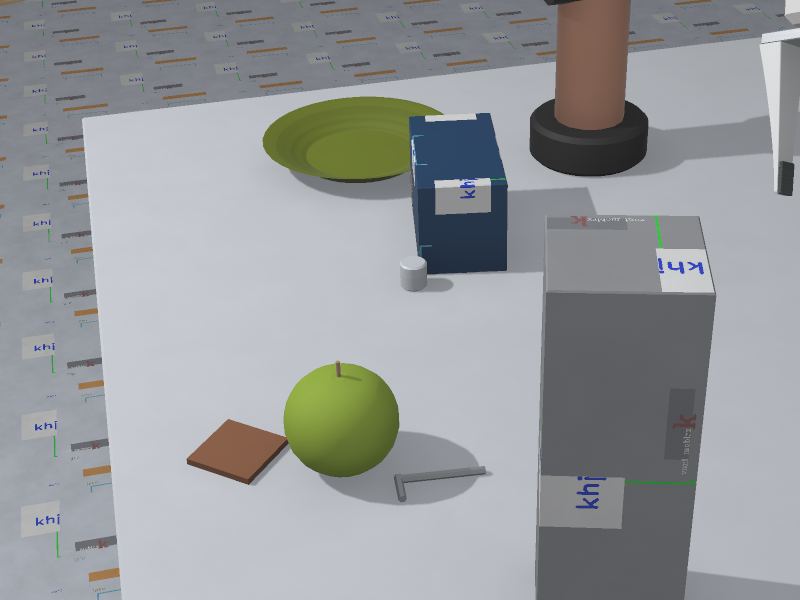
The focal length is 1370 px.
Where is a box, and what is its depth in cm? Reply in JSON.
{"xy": [458, 193], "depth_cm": 98.9}
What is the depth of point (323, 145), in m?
1.212
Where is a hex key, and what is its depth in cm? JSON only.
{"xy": [433, 476], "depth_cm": 81.8}
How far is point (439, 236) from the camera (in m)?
1.007
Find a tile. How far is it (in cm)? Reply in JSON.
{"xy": [237, 451], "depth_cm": 84.2}
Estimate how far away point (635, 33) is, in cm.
378.5
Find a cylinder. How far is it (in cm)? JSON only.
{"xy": [413, 273], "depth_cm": 99.5}
